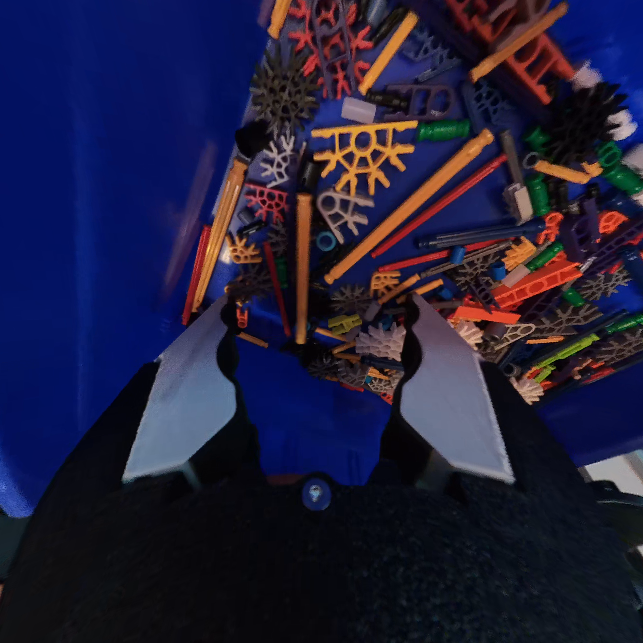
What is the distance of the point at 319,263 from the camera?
13.5 cm

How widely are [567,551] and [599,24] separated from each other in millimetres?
141

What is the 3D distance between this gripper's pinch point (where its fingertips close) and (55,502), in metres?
0.12

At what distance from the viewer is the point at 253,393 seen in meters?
0.15

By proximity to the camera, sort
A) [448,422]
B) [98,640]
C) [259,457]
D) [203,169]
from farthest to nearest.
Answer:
[259,457] > [203,169] > [448,422] > [98,640]

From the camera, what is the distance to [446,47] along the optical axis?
3.42 inches

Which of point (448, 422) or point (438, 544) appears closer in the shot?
point (438, 544)

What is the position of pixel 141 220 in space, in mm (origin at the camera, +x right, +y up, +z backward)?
(-47, 26, -71)

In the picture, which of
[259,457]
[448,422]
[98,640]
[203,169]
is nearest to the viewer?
[98,640]

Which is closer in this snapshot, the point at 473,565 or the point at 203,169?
the point at 473,565

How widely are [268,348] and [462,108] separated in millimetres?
148

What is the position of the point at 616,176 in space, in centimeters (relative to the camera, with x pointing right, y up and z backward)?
(11.8, 5.8, -10.8)

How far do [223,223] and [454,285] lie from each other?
0.12 metres

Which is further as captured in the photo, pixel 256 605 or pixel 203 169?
pixel 203 169

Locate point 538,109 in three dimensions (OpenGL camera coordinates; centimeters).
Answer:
(7.6, 7.4, -9.5)

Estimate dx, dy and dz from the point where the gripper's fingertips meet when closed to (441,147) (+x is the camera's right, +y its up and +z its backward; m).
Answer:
(0.047, 0.052, 0.047)

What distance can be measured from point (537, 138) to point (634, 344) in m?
0.15

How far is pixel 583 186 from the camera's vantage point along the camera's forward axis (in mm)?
115

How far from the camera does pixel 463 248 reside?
0.413ft

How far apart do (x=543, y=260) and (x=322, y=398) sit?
0.465 feet

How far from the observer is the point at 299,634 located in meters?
0.04

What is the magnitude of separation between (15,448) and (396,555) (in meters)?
0.10

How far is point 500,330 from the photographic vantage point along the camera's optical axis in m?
0.15

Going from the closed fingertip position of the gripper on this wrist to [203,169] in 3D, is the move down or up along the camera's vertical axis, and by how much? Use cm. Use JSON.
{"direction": "up", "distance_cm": 3.7}

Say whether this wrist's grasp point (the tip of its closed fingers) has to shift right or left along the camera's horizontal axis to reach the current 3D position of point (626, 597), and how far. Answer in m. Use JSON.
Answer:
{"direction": "right", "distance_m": 0.048}

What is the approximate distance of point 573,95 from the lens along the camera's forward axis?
0.305ft

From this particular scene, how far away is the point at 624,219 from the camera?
12.2 centimetres
